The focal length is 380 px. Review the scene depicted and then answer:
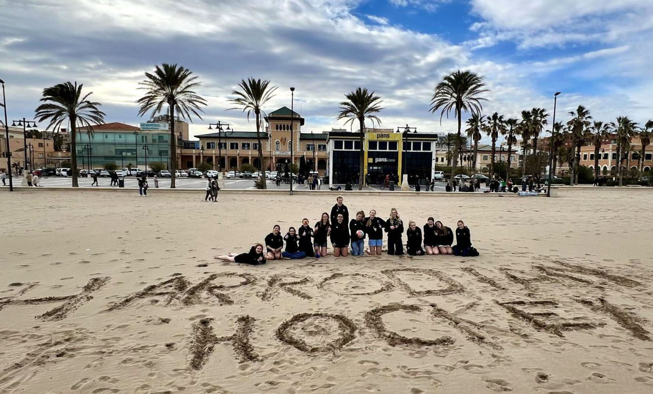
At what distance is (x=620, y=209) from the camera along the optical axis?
2178 cm

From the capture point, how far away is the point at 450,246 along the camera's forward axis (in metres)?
10.5

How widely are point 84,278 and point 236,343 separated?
4634 mm

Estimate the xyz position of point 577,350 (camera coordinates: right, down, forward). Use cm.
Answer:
(329, 201, 495)

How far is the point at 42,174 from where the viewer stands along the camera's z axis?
58906 mm

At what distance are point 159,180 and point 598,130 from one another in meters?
64.7

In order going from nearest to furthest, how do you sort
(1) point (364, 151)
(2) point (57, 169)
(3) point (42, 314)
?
1. (3) point (42, 314)
2. (1) point (364, 151)
3. (2) point (57, 169)

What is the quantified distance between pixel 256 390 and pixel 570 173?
68.8m

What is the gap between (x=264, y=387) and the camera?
4.12 metres

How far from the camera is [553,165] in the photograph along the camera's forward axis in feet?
221

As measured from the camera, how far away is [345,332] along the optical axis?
215 inches

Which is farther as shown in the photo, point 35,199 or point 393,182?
point 393,182

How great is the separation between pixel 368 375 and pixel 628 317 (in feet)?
14.9

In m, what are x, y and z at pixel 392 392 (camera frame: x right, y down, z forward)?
(0.71, 2.11, 4.07)

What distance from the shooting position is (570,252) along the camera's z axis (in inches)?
415

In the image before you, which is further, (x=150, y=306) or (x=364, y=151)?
(x=364, y=151)

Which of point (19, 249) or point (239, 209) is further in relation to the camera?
point (239, 209)

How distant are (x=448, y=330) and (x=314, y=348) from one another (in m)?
2.02

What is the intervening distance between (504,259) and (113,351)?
8.78 metres

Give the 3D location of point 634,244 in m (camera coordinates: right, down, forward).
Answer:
(9.51, 1.45, 11.66)

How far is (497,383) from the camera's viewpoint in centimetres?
420

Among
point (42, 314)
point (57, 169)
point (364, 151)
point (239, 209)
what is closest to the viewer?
point (42, 314)

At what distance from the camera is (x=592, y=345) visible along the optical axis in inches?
200
